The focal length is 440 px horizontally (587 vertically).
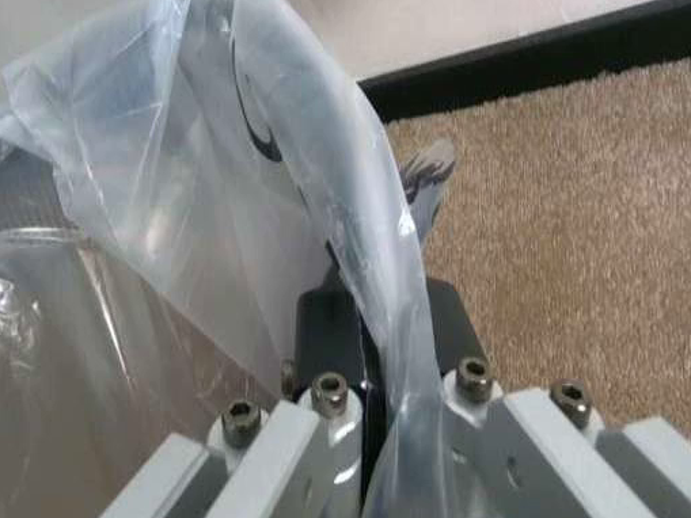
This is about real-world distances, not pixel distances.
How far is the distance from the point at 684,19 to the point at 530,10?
12.2 centimetres

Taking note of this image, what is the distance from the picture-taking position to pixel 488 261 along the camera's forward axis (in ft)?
1.359

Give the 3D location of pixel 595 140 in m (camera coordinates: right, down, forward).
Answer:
(0.227, -0.081, 0.415)

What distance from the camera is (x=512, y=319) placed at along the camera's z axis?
1.265 feet

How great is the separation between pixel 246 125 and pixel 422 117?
0.403 metres

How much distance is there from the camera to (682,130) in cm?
38.6

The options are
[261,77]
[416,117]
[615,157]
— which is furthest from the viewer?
[416,117]

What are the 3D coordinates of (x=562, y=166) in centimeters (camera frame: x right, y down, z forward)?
(20.0, -6.4, 42.0)

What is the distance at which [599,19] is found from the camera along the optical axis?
1.324ft

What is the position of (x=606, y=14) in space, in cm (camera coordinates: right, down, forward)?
(22.7, -16.0, 40.0)

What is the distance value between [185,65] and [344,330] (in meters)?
0.089

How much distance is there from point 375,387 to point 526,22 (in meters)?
0.404

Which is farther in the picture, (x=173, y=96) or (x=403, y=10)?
(x=403, y=10)

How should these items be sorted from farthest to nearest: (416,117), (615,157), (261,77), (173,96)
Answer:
(416,117) → (615,157) → (173,96) → (261,77)

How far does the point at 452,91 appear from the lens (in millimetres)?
478

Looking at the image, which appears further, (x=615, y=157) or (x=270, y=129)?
(x=615, y=157)

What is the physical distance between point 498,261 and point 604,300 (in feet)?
0.283

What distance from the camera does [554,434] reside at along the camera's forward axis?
73 mm

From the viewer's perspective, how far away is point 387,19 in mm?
441

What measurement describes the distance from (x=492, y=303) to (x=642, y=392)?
0.389ft

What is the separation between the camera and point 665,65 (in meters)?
0.411

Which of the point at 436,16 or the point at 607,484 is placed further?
the point at 436,16

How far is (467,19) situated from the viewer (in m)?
0.427
